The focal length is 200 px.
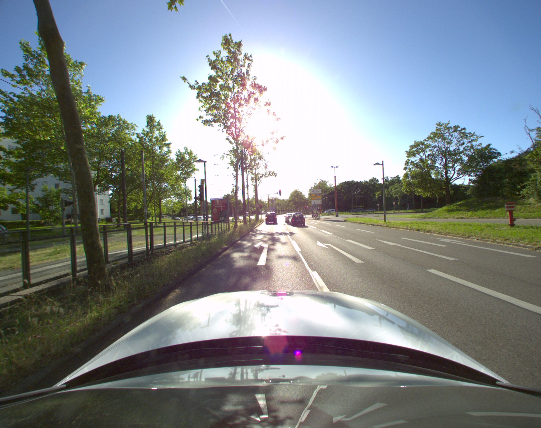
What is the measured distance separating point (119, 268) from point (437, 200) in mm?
92043

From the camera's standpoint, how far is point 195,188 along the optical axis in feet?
127

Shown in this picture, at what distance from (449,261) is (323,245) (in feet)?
14.6

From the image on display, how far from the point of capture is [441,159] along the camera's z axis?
25.3 m

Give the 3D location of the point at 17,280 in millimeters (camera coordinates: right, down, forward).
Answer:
(-4614, 1208, 3636)

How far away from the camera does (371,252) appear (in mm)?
7588

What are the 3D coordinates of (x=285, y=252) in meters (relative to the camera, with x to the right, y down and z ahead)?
(0.43, 1.53, 7.93)

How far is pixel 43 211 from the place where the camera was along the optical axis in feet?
109

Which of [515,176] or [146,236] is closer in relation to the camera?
[146,236]

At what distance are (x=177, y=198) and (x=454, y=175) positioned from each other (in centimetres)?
4799

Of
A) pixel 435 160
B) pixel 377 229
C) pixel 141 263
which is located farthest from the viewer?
pixel 435 160

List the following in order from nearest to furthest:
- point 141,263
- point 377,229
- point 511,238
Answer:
point 141,263 → point 511,238 → point 377,229

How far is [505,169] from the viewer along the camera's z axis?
20.4m

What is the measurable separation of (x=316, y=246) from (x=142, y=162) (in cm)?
730

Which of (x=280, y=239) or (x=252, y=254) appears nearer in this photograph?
(x=252, y=254)

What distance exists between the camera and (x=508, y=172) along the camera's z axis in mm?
19476

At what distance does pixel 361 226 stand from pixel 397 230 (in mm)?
5463

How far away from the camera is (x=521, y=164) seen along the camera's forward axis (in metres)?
18.4

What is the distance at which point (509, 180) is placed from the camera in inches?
736

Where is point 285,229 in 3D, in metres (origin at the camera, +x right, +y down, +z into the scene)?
(1.05, 1.53, 18.34)

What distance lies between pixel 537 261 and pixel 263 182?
30827 mm

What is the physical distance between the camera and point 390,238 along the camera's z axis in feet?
36.6

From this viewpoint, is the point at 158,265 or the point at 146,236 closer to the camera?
the point at 158,265
